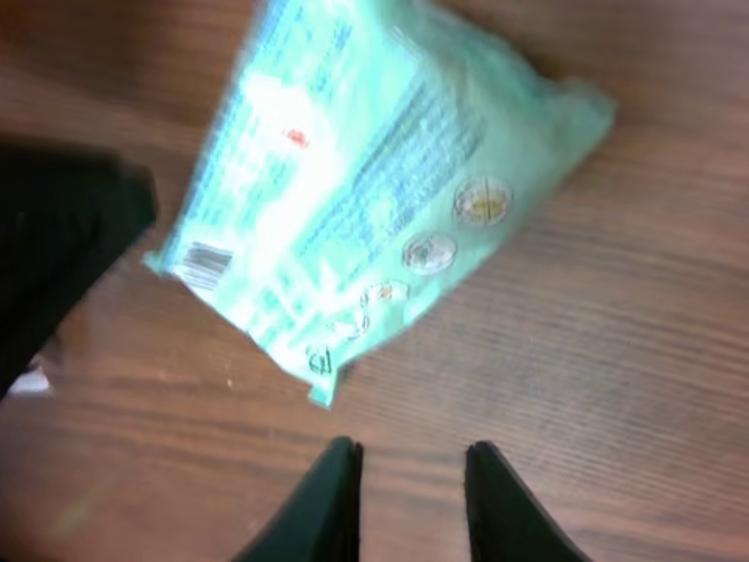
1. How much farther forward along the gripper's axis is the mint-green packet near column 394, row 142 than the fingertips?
3.9 centimeters.
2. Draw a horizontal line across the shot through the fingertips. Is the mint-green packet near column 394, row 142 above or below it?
Above.
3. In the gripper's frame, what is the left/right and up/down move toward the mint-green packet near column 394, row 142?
0.7 centimeters left, then 5.2 centimeters up.
